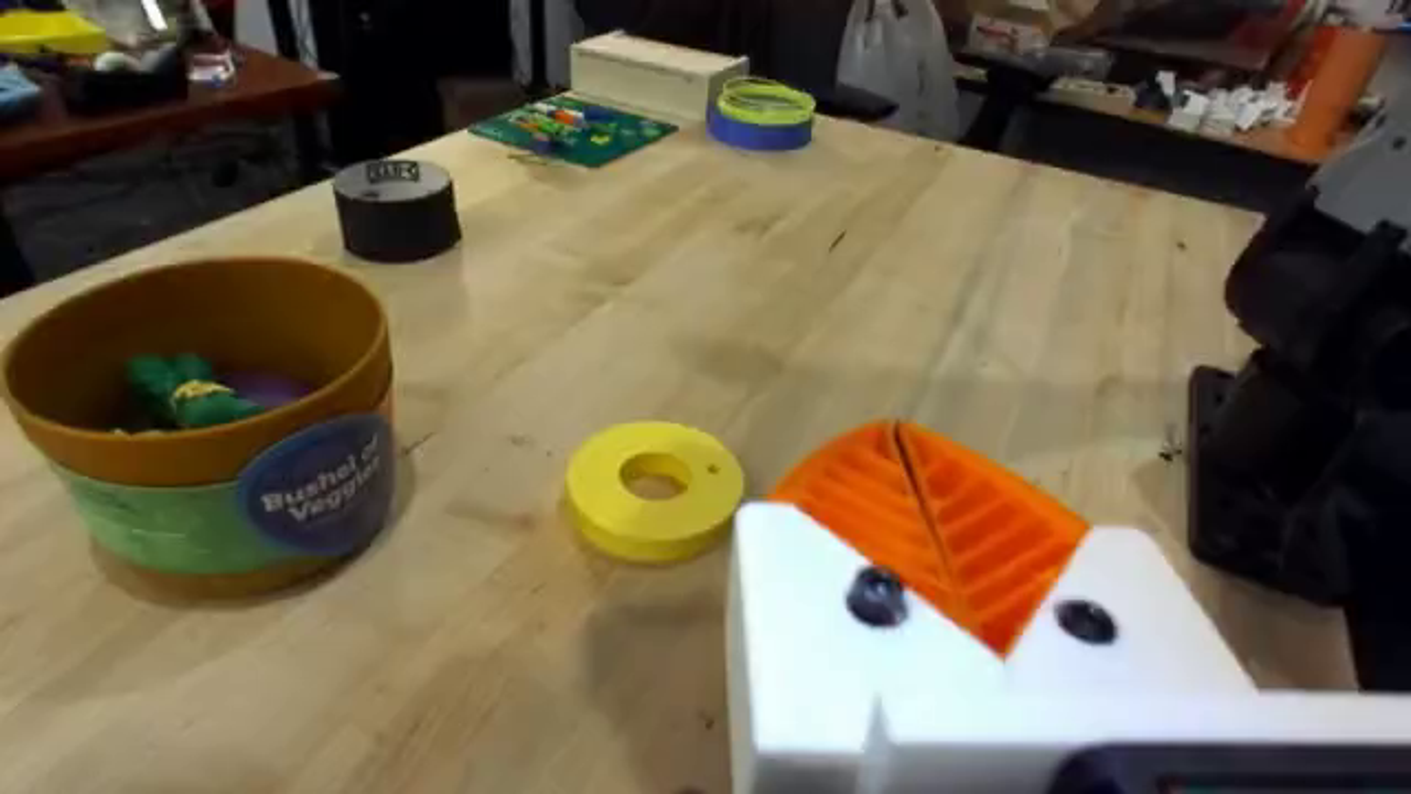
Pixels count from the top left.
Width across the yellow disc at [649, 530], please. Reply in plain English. A gripper closing on the yellow disc at [649, 530] needs an opening of about 8.4 centimeters.
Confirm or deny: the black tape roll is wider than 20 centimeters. no
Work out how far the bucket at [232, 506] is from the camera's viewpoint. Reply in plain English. The bucket at [232, 506] lies at roughly 29.6 centimeters from the camera.
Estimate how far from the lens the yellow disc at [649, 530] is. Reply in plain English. Looking through the camera, the yellow disc at [649, 530] is about 36.9 centimeters away.
